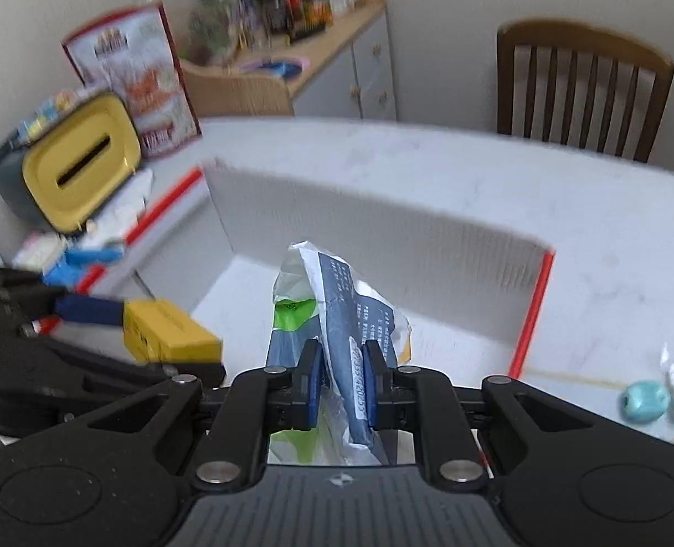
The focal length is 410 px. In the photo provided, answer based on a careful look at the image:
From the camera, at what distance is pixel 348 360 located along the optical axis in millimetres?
127

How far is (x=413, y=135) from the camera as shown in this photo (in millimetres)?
497

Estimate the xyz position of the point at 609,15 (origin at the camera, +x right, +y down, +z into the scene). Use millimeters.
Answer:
(674, -626, 704)

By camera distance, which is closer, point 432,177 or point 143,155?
point 432,177

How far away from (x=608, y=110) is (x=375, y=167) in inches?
30.56

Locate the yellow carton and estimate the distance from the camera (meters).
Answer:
(168,331), 0.205 meters

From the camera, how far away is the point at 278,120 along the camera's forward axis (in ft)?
1.892

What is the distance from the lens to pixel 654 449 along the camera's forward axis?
0.052 metres

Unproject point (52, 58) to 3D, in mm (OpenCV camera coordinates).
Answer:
(-463, -339, 483)

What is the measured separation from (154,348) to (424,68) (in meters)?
1.085

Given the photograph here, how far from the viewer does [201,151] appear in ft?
1.831

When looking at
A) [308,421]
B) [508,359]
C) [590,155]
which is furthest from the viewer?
[590,155]

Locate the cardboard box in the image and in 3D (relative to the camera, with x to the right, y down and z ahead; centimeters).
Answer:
(372, 225), at (2.4, -3.2, 27.8)

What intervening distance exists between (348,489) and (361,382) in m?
0.068

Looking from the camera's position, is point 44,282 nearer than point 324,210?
Yes

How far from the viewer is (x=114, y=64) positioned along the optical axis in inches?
17.90

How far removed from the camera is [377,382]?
0.103m

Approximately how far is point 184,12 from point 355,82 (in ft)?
1.268

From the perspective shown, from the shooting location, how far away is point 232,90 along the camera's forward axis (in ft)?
1.913
